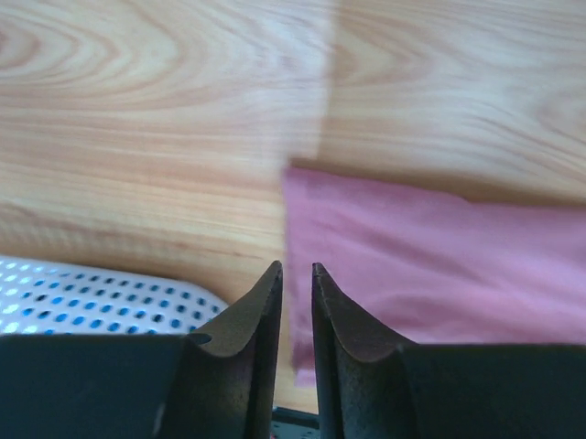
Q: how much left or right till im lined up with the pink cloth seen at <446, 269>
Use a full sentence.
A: To be in line with the pink cloth seen at <446, 269>, the fingertips should slide 8.8cm right.
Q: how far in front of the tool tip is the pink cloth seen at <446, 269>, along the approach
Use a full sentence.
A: Counting only the direction the gripper points, the pink cloth seen at <446, 269> is ahead of the jaw tips by 3.4cm.
